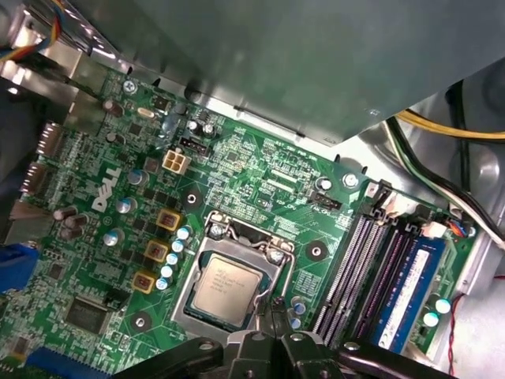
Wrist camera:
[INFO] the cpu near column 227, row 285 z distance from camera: 16.9 cm.
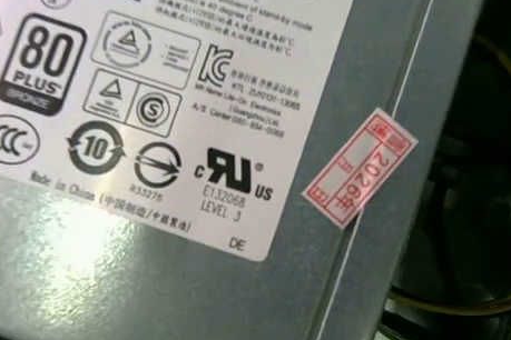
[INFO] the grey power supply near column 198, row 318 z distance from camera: 5.5 cm.
